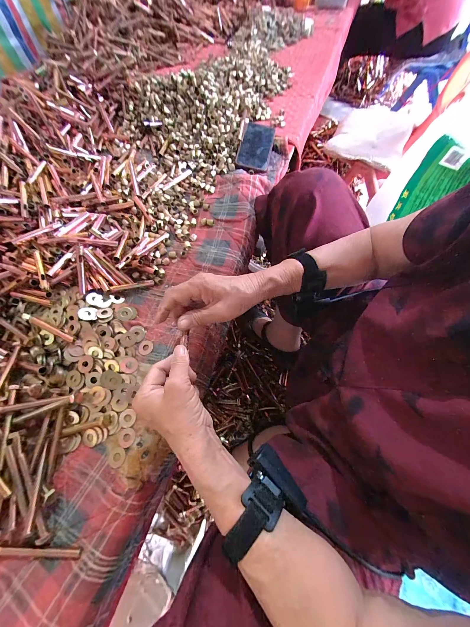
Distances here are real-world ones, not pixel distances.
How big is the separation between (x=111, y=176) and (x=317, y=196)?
17.63 inches

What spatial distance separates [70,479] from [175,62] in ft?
3.835

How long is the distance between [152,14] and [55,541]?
130.0cm

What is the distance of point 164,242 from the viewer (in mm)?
453

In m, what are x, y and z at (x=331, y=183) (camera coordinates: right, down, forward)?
(0.154, -0.207, 0.366)

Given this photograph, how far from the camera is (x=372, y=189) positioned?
3.379ft

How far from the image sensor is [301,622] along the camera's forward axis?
17.2cm

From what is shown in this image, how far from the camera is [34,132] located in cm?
50.3

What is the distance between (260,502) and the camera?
0.215 metres

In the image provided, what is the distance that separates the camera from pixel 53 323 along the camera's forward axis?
37.2 cm

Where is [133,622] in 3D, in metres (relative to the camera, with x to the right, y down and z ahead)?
(-0.226, 0.685, 0.510)

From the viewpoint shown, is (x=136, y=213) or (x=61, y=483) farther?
(x=136, y=213)

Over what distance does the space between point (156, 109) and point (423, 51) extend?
1.267m

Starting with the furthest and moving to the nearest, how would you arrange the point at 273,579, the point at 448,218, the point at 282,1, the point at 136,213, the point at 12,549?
1. the point at 282,1
2. the point at 136,213
3. the point at 12,549
4. the point at 448,218
5. the point at 273,579

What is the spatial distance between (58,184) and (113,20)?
0.604 metres

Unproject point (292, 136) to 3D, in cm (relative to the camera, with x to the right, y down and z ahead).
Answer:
(14.6, -45.0, 58.5)

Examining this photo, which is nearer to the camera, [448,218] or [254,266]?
[448,218]

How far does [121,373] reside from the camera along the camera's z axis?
356mm

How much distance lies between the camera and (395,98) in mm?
1293

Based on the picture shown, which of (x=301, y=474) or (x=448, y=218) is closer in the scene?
(x=448, y=218)

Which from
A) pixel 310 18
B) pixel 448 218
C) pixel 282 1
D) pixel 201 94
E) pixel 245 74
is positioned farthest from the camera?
pixel 282 1

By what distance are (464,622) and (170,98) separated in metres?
0.892

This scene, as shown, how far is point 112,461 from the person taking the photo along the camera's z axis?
312 millimetres
